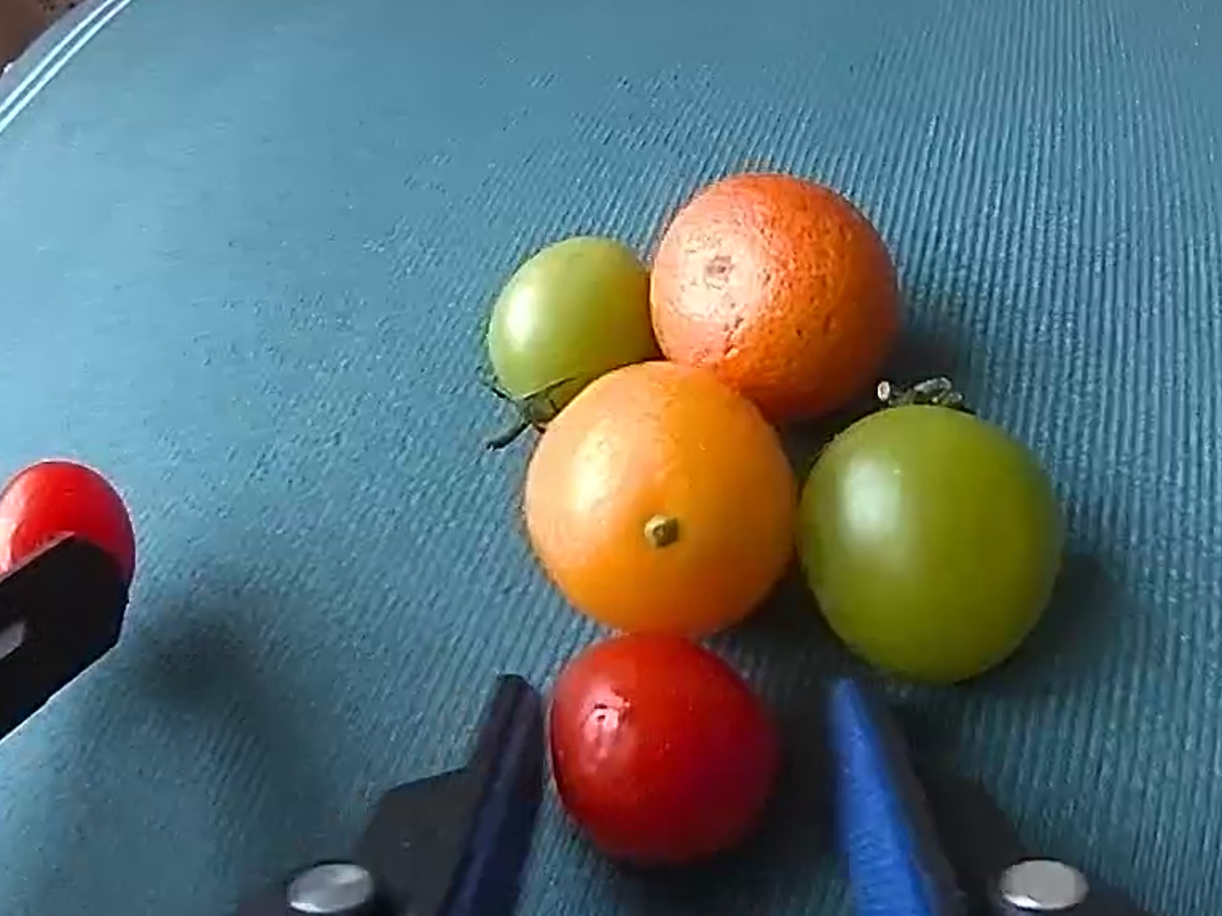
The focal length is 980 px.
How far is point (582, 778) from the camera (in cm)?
10.6
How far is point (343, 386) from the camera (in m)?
0.180
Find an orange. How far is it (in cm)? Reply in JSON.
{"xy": [657, 502], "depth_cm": 11.2}
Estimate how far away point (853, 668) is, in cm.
13.0
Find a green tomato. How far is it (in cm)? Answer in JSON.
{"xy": [931, 516], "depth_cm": 10.9}
